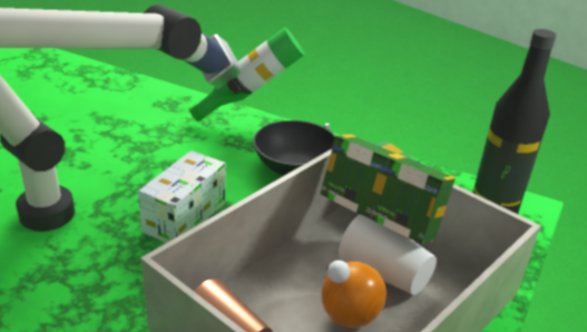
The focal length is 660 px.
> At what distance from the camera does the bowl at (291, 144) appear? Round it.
Looking through the camera, the bowl at (291, 144) is about 1.19 m away.
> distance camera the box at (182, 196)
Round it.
The distance from the camera to the box at (182, 196) is 0.93 m.
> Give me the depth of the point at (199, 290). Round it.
The point at (199, 290) is at a depth of 0.77 m.
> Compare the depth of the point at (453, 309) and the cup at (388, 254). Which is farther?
Comparing the point at (453, 309) with the cup at (388, 254), the object at greater depth is the cup at (388, 254).
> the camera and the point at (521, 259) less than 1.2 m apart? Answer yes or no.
Yes
